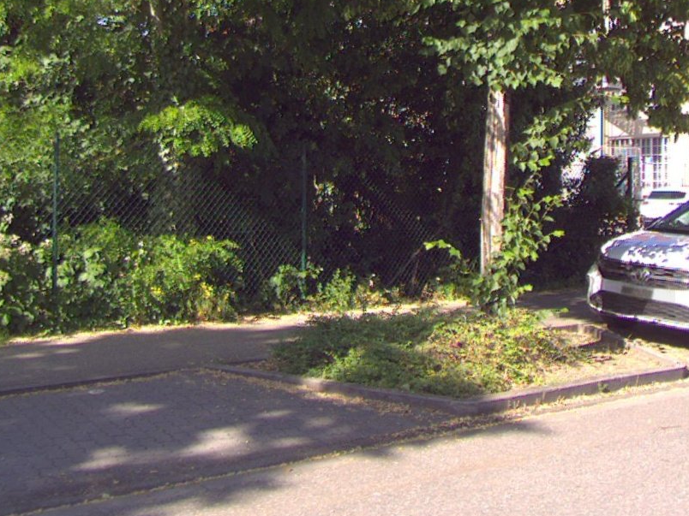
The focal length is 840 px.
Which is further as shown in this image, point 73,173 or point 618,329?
point 618,329

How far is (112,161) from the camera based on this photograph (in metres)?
8.56

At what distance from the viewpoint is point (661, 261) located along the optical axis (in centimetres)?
851

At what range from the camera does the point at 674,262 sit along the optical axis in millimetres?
8427

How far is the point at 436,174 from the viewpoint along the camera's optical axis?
39.0 ft

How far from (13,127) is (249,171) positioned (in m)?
2.90

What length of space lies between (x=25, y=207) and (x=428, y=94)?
219 inches

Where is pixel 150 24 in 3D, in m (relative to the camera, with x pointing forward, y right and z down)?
(8.25, -1.98, -2.28)

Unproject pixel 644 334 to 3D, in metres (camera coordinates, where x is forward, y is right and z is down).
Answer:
(9.04, 2.95, 0.70)

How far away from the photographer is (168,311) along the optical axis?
8494mm

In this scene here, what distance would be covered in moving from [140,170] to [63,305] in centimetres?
162

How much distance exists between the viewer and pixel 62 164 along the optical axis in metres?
8.16

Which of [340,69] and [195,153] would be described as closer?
[195,153]

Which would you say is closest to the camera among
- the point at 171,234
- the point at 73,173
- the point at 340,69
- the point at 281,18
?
the point at 73,173

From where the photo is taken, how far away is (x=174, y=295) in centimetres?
883

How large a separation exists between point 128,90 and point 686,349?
6.33 m

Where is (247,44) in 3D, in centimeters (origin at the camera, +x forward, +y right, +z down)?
(934, -111, -232)

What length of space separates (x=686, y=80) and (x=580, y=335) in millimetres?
2636

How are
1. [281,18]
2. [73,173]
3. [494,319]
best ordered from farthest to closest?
[281,18] → [73,173] → [494,319]

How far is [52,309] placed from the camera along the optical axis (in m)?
8.18

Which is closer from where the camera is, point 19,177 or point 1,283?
point 1,283

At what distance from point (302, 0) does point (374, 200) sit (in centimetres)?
734

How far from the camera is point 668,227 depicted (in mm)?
9423
